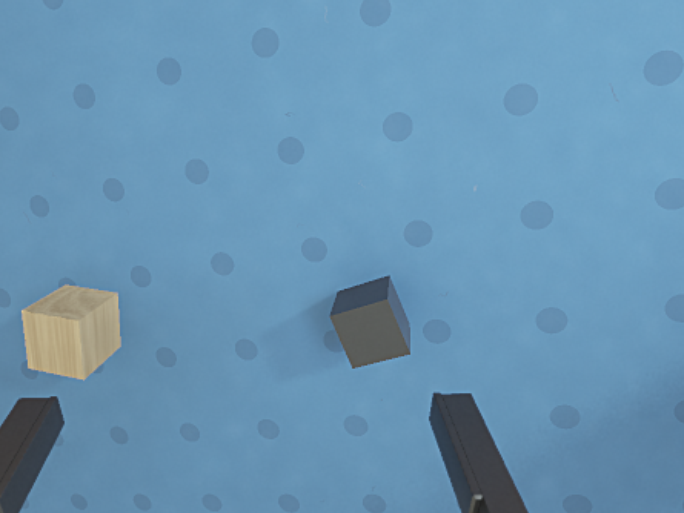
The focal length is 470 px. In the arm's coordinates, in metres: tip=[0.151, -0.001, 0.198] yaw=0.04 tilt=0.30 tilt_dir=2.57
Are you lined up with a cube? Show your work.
Cube: pixel (371, 323)
Where the gripper would land: (332, 231)
Error right in the picture ≈ 0.024 m
Error up in the picture ≈ -0.038 m
Picture right, in the arm's axes = (cos(yaw), sin(yaw)) = (cos(0.04), sin(0.04)) = (0.999, 0.040)
Picture up, in the arm's axes = (-sin(yaw), cos(yaw)) = (-0.040, 0.999)
Move = error right · picture right + error up · picture up = 0.024 · (0.999, 0.040) + (-0.038) · (-0.040, 0.999) = (0.025, -0.037) m
Target = tip + move = (0.151, -0.001) + (0.025, -0.037) = (0.176, -0.038) m
Length of the move = √(0.025² + (-0.037)²) = 0.045 m
Lined up (within 0.02 m)? 0.045 ≥ 0.02, so no
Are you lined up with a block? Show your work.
Block: pixel (71, 330)
Where the gripper would land: (332, 231)
Error right in the picture ≈ -0.149 m
Error up in the picture ≈ -0.060 m
Picture right, in the arm's axes = (cos(yaw), sin(yaw)) = (cos(0.04), sin(0.04)) = (0.999, 0.040)
Picture up, in the arm's axes = (-sin(yaw), cos(yaw)) = (-0.040, 0.999)
Move = error right · picture right + error up · picture up = -0.149 · (0.999, 0.040) + (-0.060) · (-0.040, 0.999) = (-0.146, -0.066) m
Target = tip + move = (0.151, -0.001) + (-0.146, -0.066) = (0.005, -0.067) m
Length of the move = √((-0.146)² + (-0.066)²) = 0.160 m
Lined up (within 0.02 m)? 0.160 ≥ 0.02, so no
